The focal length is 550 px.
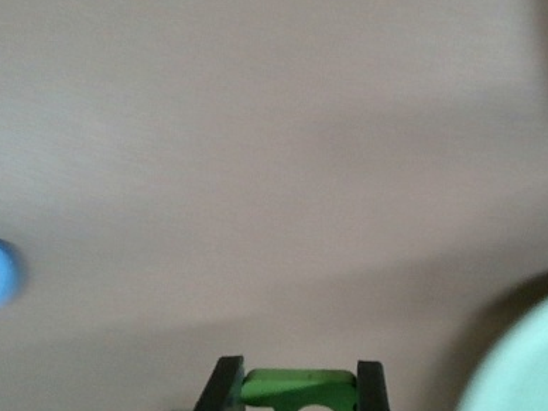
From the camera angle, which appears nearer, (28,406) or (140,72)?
(140,72)

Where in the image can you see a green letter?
[304, 406]

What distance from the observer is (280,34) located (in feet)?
0.80

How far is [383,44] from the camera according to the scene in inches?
9.58

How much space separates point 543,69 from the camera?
24.2 cm

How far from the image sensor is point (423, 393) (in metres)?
0.26

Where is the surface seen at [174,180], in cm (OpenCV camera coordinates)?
(-4.4, -1.2, 25.5)

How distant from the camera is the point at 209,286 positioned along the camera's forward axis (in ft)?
0.85

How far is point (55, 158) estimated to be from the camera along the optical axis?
256 millimetres

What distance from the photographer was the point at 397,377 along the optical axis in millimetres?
262

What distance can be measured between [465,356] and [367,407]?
14.9cm

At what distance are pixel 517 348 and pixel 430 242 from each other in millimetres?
61

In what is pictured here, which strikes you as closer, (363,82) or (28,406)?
(363,82)

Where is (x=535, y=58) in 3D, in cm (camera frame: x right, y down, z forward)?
(12.2, -6.8, 24.1)

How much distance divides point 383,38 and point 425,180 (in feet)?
0.22

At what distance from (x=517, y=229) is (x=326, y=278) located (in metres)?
0.09

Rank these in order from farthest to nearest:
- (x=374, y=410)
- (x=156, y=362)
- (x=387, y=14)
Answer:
(x=156, y=362) → (x=387, y=14) → (x=374, y=410)

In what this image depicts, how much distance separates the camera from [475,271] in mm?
254
